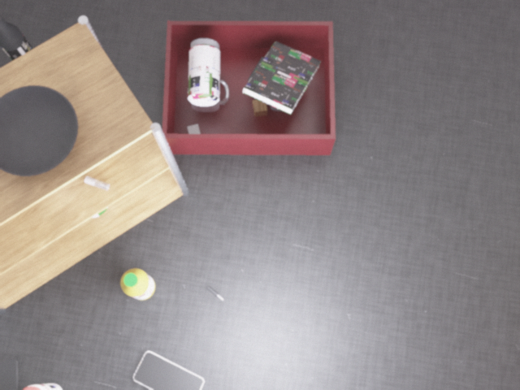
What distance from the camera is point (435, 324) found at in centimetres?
150.1

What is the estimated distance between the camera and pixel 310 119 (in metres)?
1.627

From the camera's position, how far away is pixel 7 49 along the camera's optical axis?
5.089 ft

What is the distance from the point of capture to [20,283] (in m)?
1.522

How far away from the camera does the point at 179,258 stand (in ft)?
5.062

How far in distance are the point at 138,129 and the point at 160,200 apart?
17.60 inches

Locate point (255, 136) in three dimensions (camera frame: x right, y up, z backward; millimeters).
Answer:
(-10, 134, -1492)

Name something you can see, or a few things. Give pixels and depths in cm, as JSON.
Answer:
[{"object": "book", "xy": [282, 77], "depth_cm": 152.0}, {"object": "block", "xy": [259, 108], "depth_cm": 160.1}]

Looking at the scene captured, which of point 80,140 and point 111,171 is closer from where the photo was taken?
point 80,140

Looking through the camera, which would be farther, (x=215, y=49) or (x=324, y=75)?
(x=324, y=75)

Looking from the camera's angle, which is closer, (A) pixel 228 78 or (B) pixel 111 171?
(B) pixel 111 171

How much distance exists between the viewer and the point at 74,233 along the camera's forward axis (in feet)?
5.091

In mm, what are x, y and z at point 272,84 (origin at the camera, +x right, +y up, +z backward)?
(29, 256, -1503)

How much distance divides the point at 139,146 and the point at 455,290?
80.0 centimetres

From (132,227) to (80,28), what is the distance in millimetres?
533

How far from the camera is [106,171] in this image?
1.357 m

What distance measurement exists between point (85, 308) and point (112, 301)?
0.064 metres

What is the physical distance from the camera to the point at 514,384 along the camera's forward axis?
1.467 meters
